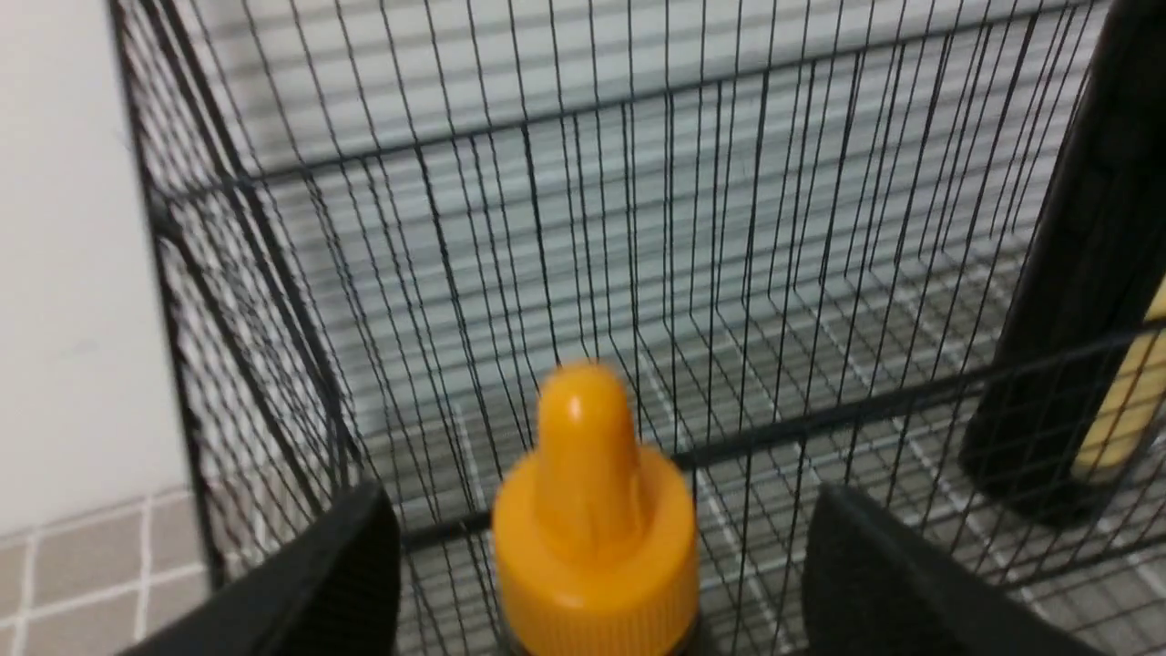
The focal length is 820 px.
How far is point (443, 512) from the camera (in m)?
0.36
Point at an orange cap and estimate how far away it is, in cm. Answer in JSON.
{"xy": [592, 511], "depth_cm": 11.2}
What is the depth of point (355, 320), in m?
0.34
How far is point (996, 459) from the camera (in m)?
0.27
